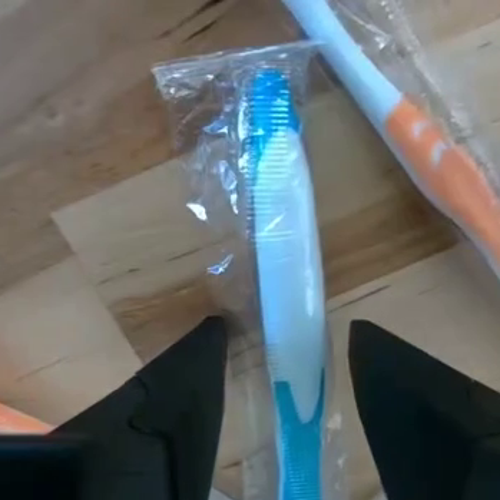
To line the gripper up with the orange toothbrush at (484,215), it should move 1.6 inches right and 1.2 inches up.
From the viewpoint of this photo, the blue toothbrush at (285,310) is 3.5 inches away.
